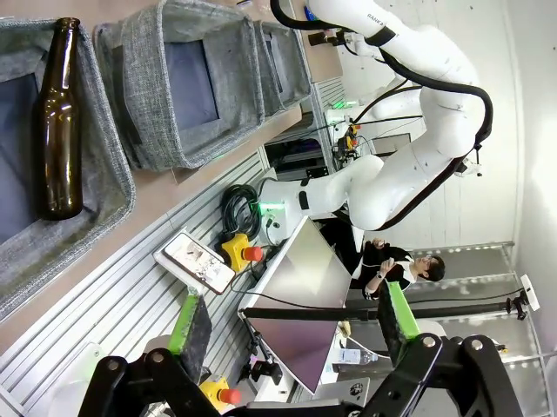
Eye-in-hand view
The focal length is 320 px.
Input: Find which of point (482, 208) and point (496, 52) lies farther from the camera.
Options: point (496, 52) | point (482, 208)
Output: point (482, 208)
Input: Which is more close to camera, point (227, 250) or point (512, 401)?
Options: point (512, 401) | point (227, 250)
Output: point (512, 401)
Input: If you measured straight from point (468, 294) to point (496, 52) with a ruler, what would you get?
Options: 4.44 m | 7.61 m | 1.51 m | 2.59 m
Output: 2.59 m
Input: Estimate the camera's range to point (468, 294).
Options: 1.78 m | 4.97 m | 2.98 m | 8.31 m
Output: 2.98 m
